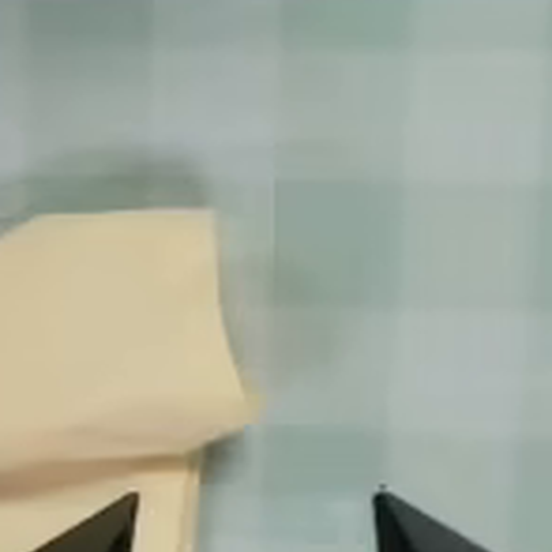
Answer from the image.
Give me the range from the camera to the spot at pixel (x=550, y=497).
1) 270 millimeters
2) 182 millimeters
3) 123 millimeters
1
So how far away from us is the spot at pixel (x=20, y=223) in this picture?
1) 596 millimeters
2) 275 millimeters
2
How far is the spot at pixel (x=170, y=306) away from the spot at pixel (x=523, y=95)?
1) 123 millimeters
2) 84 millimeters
1
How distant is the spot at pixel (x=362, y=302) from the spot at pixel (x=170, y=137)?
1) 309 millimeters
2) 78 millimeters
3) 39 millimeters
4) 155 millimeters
2
